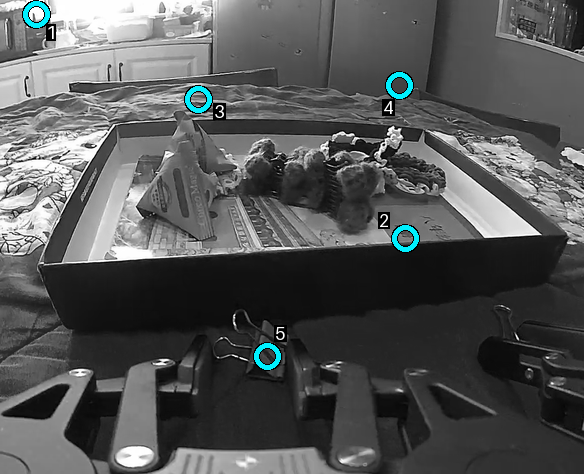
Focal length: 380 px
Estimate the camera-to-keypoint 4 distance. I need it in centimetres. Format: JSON {"value_cm": 150.9}
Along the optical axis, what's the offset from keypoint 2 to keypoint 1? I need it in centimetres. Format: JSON {"value_cm": 113.6}
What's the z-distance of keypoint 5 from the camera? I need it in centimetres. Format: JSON {"value_cm": 14.1}
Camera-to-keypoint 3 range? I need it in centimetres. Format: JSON {"value_cm": 53.8}
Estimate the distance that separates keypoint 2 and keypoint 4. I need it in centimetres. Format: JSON {"value_cm": 146.6}
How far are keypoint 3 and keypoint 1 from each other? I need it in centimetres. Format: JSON {"value_cm": 173.0}
